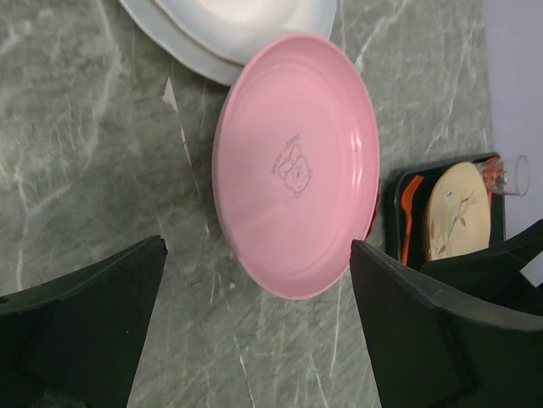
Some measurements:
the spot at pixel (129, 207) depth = 234 millimetres
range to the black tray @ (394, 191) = 387 millimetres
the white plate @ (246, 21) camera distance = 259 millimetres
